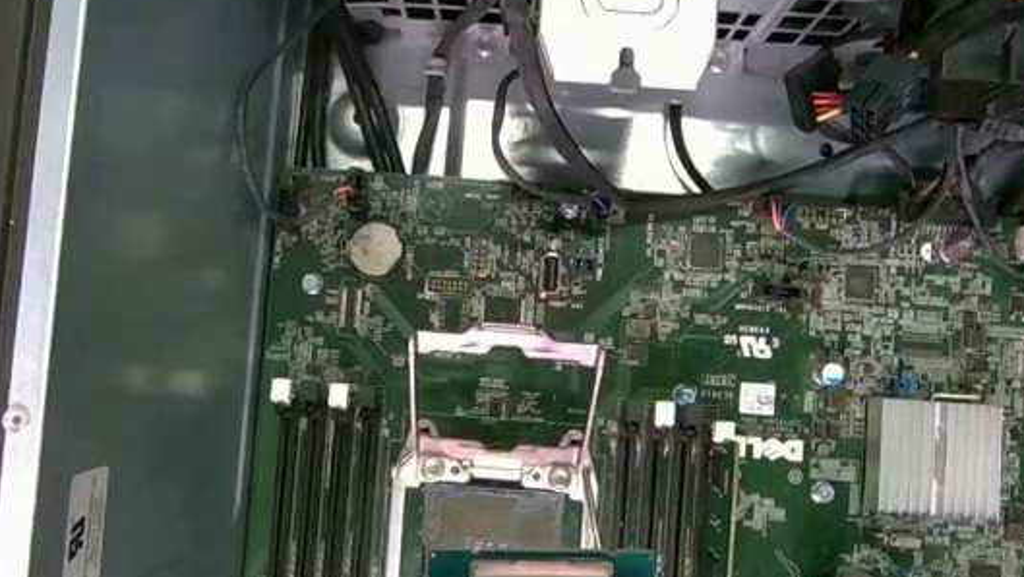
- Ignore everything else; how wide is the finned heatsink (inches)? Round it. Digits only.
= 2
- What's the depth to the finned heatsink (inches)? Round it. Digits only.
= 11
